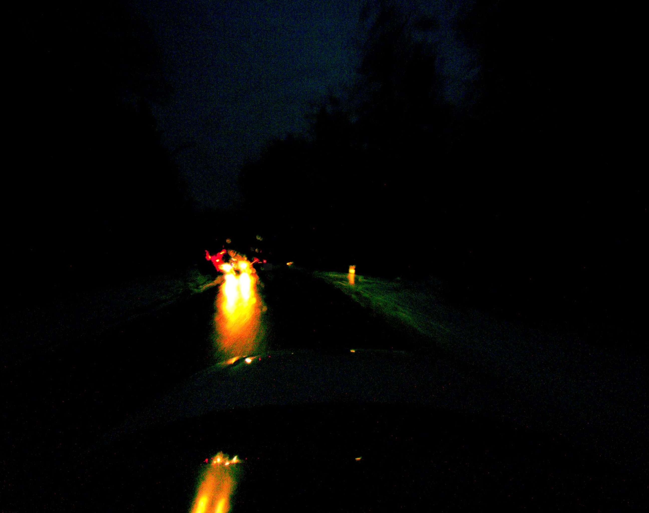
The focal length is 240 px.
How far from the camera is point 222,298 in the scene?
10.0 meters

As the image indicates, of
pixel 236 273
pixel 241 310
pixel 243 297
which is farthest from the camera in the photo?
pixel 236 273

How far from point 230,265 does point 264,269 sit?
4.06 metres

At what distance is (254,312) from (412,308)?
16.3 ft

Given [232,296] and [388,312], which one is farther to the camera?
[232,296]

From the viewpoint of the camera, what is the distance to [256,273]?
93.5 ft

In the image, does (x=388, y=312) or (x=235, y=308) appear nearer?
(x=388, y=312)

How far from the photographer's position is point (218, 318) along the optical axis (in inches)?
260

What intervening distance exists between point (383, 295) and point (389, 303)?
4.55ft

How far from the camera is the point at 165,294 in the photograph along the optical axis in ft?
37.5

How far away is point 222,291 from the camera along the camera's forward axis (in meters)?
12.4

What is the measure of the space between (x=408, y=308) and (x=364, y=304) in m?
1.43

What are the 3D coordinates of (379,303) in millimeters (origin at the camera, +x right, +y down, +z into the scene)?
(1601, 1505, 7712)

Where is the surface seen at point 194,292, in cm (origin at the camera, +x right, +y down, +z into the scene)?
(-609, 168, 1099)

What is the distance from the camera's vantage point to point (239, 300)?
9143 millimetres

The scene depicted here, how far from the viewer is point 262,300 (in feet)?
29.1

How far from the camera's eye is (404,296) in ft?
34.5

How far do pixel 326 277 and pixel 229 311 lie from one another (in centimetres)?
930

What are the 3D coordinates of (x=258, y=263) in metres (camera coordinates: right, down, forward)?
(-8.35, 0.97, 28.57)

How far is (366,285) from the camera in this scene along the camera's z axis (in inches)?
518

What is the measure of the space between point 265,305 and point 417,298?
6.36 m

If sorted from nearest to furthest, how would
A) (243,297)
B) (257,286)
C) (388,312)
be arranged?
(388,312)
(243,297)
(257,286)
